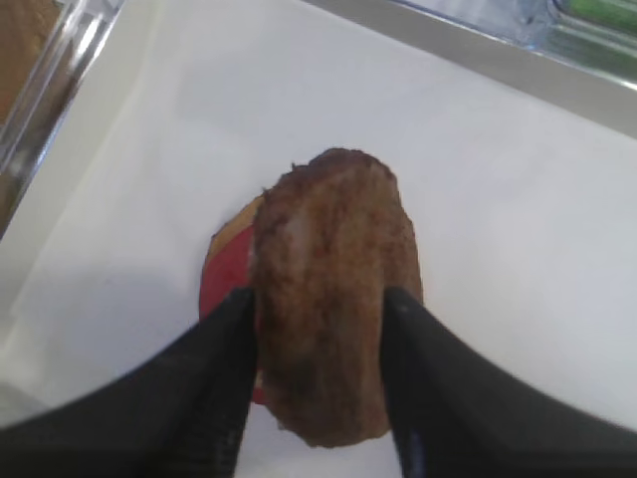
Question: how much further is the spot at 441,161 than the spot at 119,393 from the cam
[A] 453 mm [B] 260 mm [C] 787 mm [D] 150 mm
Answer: D

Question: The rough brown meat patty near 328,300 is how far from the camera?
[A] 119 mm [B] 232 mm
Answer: A

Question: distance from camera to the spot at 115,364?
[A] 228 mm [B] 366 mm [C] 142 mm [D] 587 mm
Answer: A

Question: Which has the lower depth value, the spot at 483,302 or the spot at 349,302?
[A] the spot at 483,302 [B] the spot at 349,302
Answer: B

